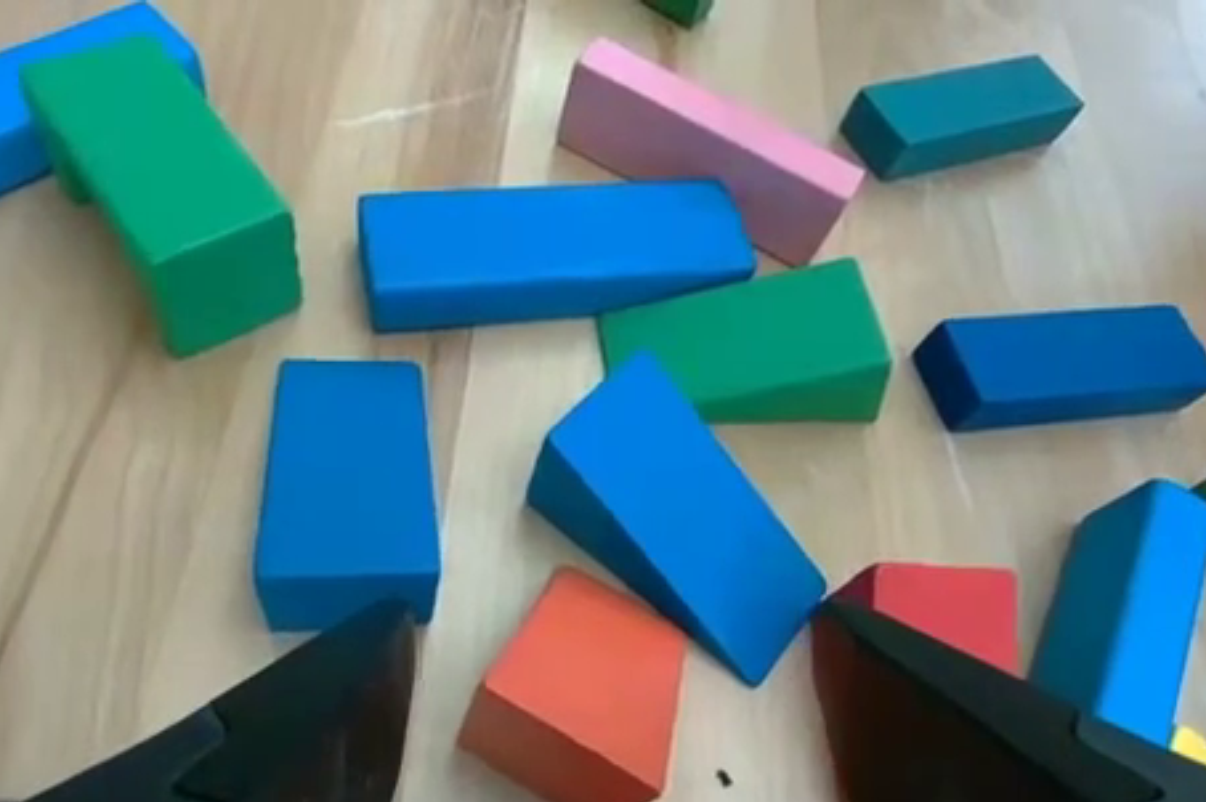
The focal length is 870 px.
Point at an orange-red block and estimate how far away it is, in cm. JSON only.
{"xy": [580, 697], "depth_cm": 12.7}
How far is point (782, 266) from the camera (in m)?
0.221
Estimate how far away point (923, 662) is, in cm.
8.4
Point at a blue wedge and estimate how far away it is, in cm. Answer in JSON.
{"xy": [676, 519], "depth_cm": 16.3}
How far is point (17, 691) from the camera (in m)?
0.144
